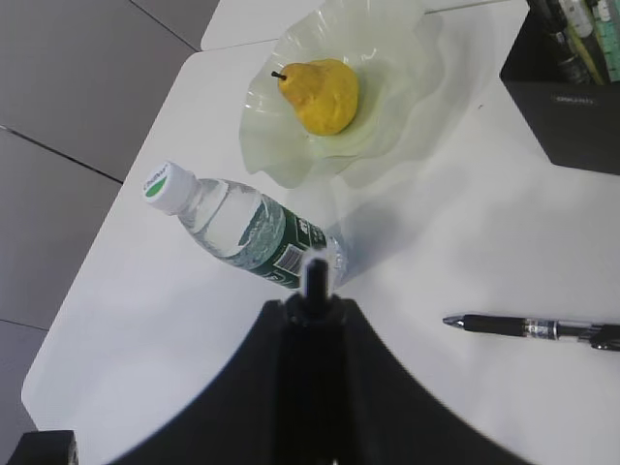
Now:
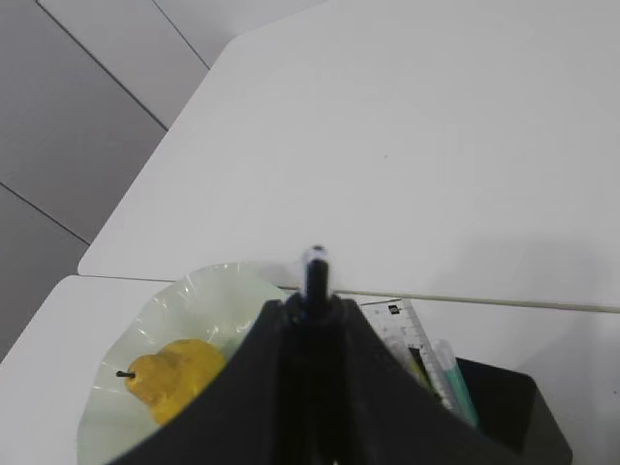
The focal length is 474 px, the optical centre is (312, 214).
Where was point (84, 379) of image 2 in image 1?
[226, 124]
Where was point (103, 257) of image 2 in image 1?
[222, 31]
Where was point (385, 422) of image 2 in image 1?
on the gripper
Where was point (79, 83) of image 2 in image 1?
out of view
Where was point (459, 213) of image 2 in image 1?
out of view
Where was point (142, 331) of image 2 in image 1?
[278, 65]
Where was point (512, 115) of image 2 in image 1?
out of view
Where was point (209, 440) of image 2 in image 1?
on the gripper
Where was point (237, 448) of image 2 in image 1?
on the gripper
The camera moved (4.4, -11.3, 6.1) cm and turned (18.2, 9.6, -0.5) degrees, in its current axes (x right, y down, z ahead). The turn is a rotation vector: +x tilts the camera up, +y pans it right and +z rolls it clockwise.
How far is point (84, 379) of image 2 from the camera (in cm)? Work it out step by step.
In image 1: (226, 124)
Lens distortion: small
With the camera's turn undone = (226, 124) rotated by (-18.2, -9.6, 0.5) degrees = (141, 275)
Disparity in y = 275 - 379 = -104 px
Pixels from centre = 275 - 214 = 61 px
Depth = (focal length × move down - pixels from centre × move ahead) / disparity = (474 × (-11.3) - 61 × 6.1) / (-104) = (-5356.2 - 372.1) / (-104) = -5728.3 / (-104) = 55.1 cm
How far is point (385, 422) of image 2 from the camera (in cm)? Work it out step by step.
In image 1: it moves with the camera, so can't triangulate
Depth ≈ 6.8 cm
